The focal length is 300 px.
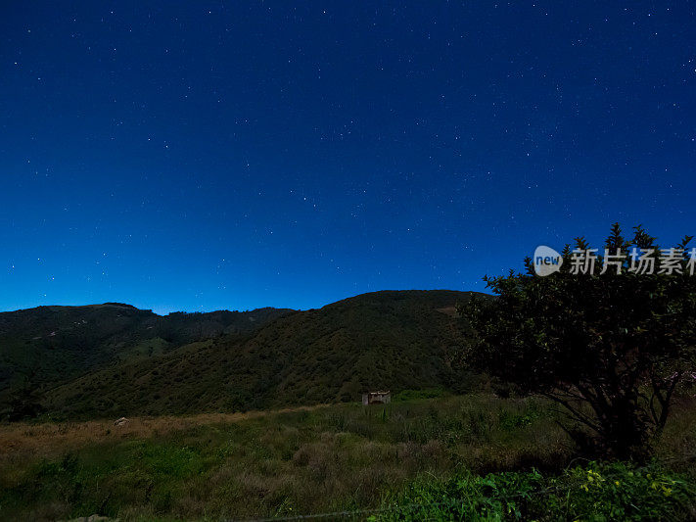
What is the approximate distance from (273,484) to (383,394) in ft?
69.9

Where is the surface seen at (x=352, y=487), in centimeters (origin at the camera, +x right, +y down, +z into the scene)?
(14, 536, 709)

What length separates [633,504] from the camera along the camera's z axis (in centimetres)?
343

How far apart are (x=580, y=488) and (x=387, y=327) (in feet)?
195

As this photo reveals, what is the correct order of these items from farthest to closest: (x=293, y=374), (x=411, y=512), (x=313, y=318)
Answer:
1. (x=313, y=318)
2. (x=293, y=374)
3. (x=411, y=512)

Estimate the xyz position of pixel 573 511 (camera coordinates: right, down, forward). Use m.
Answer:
(2.87, 3.22, 3.72)

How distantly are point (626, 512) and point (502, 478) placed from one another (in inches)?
60.8

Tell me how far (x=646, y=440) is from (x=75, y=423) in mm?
32485

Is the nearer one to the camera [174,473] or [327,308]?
[174,473]

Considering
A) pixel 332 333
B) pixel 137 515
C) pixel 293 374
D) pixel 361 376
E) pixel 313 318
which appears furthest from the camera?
pixel 313 318

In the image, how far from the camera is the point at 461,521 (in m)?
3.84

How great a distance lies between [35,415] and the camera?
146 feet

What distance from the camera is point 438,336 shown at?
58546 millimetres

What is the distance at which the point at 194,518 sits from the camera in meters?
6.08

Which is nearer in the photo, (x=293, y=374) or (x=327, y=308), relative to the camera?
(x=293, y=374)

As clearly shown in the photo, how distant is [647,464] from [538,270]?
3.77m

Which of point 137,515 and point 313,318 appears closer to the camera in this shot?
point 137,515

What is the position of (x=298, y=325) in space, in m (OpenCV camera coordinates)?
(-11.39, 15.68, 71.25)

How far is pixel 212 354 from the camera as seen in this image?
7091 cm

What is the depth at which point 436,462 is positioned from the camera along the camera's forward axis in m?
8.41

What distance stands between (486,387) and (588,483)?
40.4 metres

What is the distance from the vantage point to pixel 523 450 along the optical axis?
8.69m

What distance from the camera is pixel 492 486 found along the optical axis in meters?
4.32
